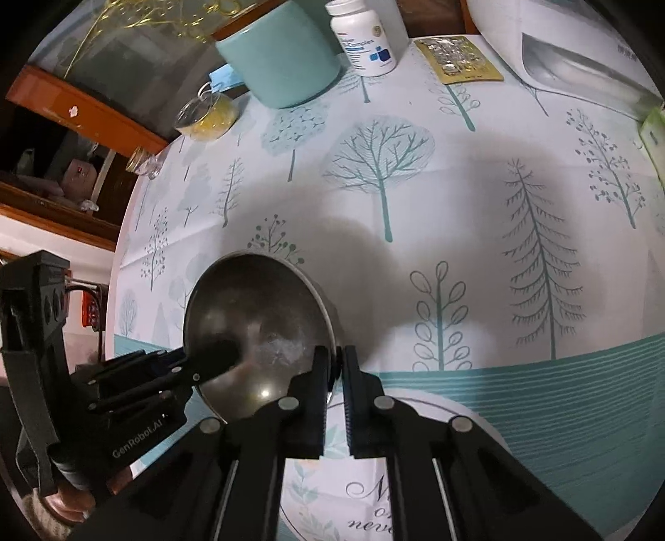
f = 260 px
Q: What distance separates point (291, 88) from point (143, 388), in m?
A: 0.302m or so.
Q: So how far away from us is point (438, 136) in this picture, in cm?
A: Maybe 16.9cm.
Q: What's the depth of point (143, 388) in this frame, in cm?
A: Its depth is about 10.0cm.
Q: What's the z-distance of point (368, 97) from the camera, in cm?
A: Close to 20.3cm.
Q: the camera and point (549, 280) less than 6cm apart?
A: Nope
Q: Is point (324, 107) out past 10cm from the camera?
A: Yep
